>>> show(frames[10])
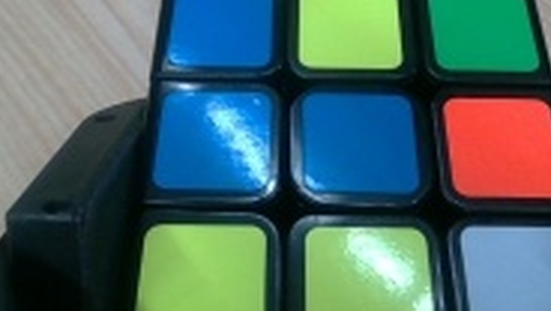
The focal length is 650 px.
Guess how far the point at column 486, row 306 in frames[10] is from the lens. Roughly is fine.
7 cm
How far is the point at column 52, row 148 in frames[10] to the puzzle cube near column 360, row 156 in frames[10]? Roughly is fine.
10 cm
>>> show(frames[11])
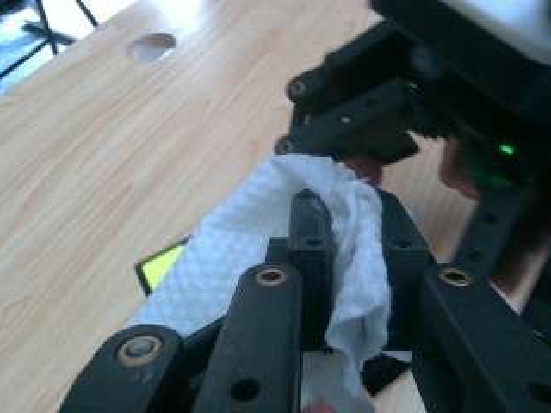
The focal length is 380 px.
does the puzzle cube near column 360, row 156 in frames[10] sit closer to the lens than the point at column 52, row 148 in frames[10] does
Yep
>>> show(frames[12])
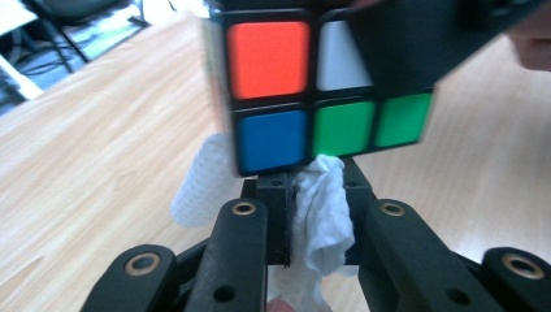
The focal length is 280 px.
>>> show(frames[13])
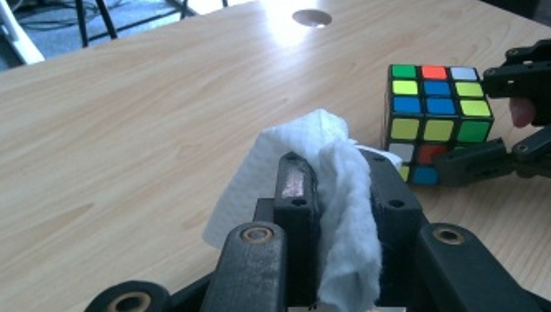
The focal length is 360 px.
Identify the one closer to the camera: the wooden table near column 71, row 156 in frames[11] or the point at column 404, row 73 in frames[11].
The point at column 404, row 73 in frames[11]
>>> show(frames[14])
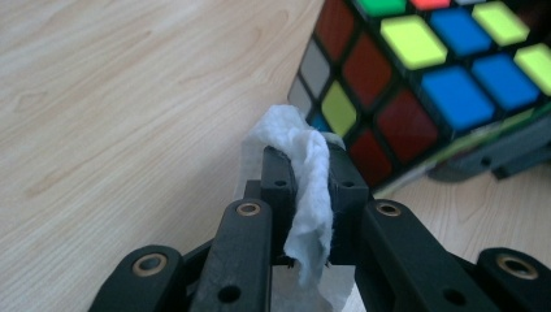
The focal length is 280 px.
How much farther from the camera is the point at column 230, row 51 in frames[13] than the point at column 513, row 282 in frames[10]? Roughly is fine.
31 cm
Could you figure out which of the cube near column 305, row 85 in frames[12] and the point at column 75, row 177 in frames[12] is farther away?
The point at column 75, row 177 in frames[12]
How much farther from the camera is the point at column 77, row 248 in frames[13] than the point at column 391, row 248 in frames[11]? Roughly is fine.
14 cm
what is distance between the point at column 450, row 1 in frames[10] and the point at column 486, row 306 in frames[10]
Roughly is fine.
4 cm
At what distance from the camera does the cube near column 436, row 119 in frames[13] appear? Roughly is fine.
19 cm
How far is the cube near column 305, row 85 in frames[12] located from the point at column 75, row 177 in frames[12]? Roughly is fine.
25 cm
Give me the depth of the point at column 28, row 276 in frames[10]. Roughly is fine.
7 cm
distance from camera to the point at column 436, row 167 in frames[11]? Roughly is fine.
25 cm
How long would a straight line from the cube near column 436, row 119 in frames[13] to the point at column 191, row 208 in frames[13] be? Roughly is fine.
16 cm
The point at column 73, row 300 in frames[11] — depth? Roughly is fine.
23 cm
